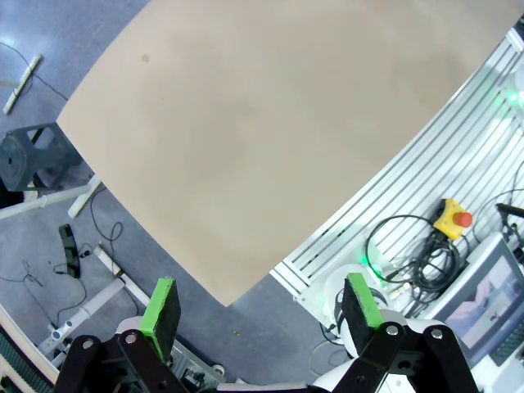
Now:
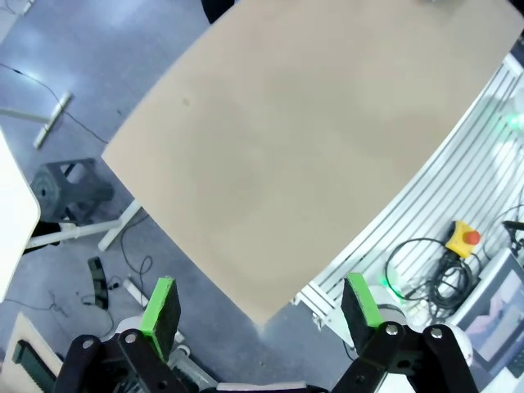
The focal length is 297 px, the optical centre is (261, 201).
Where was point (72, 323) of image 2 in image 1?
[46, 294]
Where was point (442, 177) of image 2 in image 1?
[433, 150]
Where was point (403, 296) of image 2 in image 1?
[384, 278]
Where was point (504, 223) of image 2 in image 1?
[497, 206]
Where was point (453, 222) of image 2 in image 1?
[443, 200]
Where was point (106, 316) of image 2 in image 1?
[79, 285]
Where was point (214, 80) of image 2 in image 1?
[179, 32]
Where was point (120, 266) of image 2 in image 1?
[91, 233]
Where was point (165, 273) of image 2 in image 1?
[136, 240]
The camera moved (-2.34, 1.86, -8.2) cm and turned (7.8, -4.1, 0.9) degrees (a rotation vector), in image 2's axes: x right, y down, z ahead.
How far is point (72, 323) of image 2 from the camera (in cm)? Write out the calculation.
Match in image 1: (46, 294)
Lens distortion: too large to triangulate
Estimated depth ≈ 180.8 cm
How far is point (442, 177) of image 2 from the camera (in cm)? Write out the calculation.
Match in image 1: (433, 150)
Lens distortion: too large to triangulate
Estimated depth ≈ 71.6 cm
